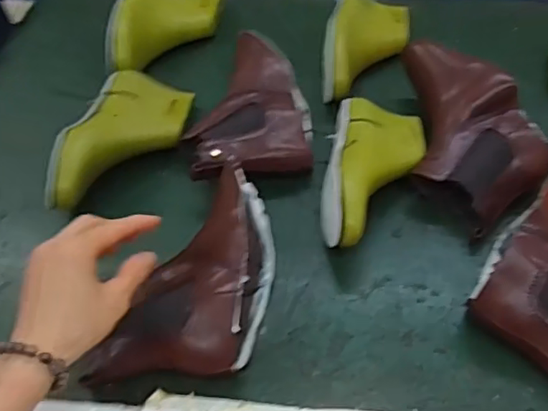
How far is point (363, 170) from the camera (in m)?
0.621
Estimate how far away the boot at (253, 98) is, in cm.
70.6
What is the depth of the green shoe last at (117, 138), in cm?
65.8
